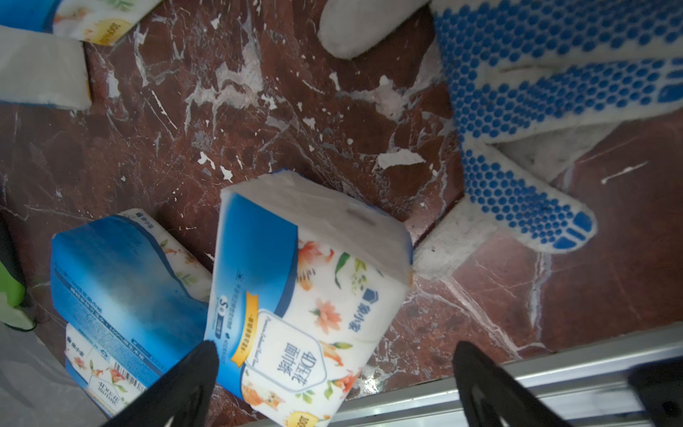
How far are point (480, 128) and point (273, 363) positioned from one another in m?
0.153

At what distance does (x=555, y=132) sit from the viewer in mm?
115

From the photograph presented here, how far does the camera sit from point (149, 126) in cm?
20.4

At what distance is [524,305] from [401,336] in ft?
0.278

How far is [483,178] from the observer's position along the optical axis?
11.8 centimetres

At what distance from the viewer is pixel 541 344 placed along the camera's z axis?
15.4 cm

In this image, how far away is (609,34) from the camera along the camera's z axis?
85mm

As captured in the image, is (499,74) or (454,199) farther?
(454,199)

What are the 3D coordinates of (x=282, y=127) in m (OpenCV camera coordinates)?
(-0.035, -0.056, 0.166)

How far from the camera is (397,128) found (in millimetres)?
142

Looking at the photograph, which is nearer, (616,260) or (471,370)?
(471,370)

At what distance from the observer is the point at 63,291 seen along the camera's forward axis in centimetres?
18.7

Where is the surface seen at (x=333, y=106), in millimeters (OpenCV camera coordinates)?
(0, -63, 150)

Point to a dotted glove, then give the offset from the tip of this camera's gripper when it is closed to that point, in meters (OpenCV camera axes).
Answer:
(517, 92), offset (0.077, -0.099, 0.005)

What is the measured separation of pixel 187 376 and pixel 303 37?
0.164m

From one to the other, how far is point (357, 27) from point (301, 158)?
7.8 cm

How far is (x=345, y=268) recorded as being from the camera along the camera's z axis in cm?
9.9

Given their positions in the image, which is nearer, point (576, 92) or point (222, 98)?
point (576, 92)
